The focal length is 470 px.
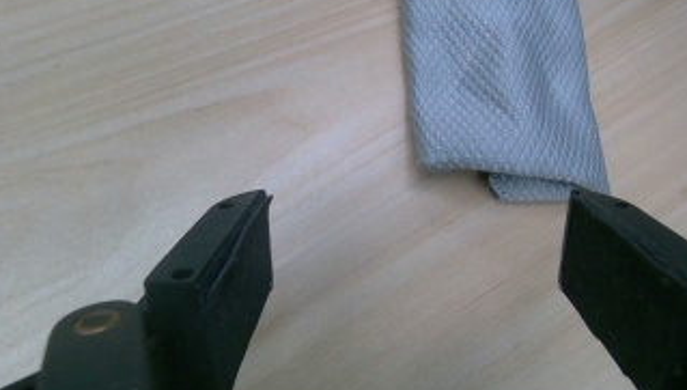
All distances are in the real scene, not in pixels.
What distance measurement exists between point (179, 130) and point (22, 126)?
0.044 metres

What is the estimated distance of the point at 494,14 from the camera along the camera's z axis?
16.2 cm

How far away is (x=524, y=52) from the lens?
0.517ft

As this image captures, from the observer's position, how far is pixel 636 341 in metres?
0.075

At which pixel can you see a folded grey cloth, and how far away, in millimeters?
(500, 63), 156 millimeters

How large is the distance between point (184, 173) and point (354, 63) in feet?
0.229

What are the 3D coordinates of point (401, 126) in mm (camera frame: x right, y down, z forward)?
(21, -24, 164)

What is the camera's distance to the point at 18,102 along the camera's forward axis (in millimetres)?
145

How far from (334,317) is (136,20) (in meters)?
0.117

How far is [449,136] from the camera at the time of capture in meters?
0.150

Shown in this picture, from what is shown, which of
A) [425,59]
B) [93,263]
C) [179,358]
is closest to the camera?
[179,358]

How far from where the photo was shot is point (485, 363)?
144 mm

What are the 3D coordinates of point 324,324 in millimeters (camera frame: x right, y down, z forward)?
(-6, 38, 140)

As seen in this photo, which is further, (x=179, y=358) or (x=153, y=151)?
(x=153, y=151)

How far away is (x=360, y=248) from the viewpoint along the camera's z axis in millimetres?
149

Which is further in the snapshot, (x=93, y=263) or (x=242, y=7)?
(x=242, y=7)

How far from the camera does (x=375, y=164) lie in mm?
158

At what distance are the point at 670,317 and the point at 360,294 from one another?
9.0 cm
